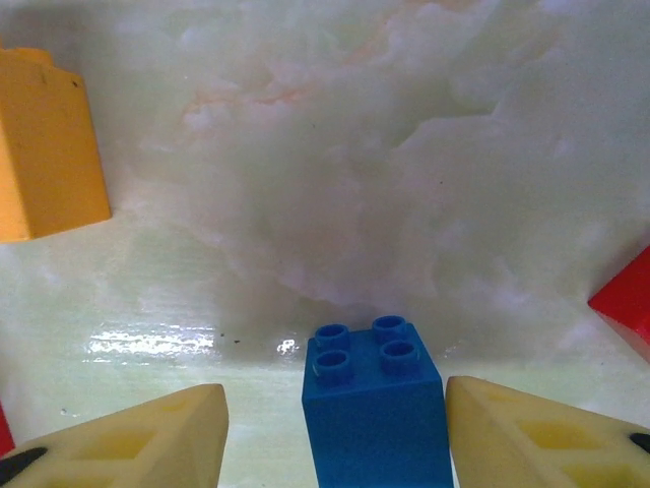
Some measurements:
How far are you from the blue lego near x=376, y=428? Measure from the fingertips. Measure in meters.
I'd put it at 0.012 meters.
